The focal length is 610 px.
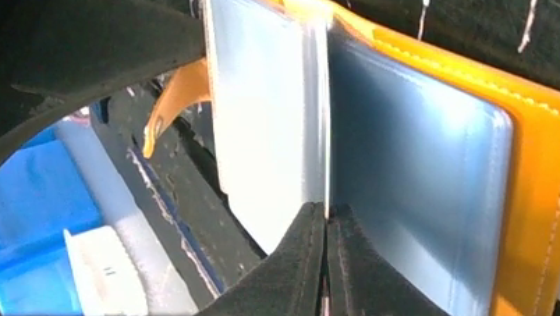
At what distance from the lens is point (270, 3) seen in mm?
178

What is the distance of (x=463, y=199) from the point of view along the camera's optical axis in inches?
5.31

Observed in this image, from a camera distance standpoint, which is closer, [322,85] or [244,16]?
[322,85]

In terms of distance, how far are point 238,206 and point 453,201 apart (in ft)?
0.383

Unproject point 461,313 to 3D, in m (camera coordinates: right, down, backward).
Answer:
(0.045, 0.039, -0.148)

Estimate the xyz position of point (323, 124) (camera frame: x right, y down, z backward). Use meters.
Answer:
(0.013, -0.009, -0.170)

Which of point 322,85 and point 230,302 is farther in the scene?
point 322,85

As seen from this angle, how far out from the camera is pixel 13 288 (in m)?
0.613

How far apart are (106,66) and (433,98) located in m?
0.145

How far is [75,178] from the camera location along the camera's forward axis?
655mm

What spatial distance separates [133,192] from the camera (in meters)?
0.464

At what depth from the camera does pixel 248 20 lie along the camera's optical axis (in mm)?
186

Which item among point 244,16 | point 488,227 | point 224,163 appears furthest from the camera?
point 224,163

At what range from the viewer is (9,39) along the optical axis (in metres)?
0.241

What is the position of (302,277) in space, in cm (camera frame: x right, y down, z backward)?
(0.4, 1.9, -9.5)

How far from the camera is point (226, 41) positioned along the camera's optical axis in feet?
0.674

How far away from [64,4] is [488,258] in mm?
189

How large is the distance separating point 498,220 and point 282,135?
3.18 inches

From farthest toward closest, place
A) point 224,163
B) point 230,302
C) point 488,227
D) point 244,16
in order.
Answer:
point 224,163
point 244,16
point 488,227
point 230,302

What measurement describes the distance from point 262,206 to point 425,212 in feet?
0.276

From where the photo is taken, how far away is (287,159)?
19.3 cm

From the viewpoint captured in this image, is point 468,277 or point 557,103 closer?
point 557,103

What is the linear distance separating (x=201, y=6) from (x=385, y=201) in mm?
127
